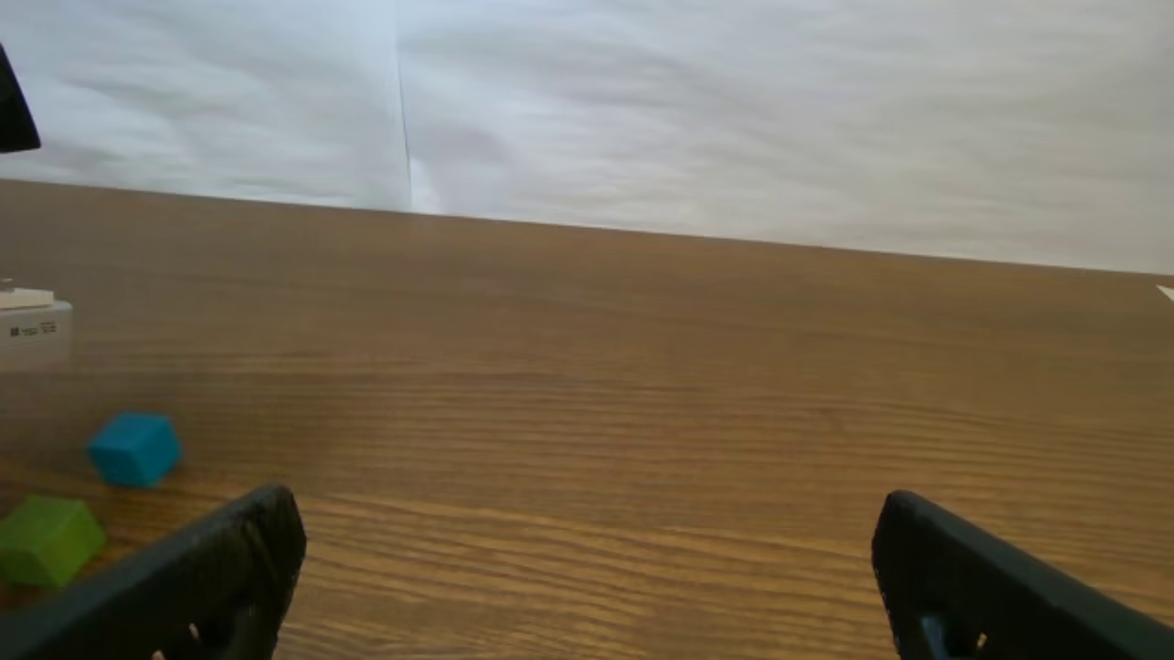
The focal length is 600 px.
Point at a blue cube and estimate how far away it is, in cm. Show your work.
Location: (134, 450)
Edges: (133, 413), (133, 486)
Size in the image = 486 - 413 = 73 px
Real size ≈ 3.9 cm
Distance = focal length × real size / size in the image = 600 × 3.9 / 73 = 32.1 cm
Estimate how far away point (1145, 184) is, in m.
0.56
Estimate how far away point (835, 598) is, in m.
0.28
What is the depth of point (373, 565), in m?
0.28
